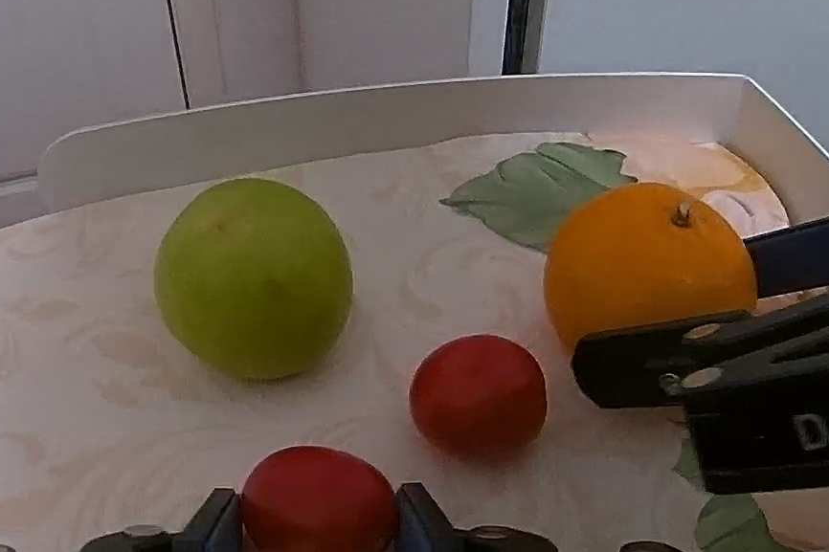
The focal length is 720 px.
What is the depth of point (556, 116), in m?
0.239
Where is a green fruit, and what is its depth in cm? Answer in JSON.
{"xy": [252, 266], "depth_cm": 16.8}
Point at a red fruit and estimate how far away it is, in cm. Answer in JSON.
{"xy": [321, 508], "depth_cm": 14.0}
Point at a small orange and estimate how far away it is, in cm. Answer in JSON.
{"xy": [640, 253], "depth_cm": 16.1}
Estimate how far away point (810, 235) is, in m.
0.160
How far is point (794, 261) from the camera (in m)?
0.166
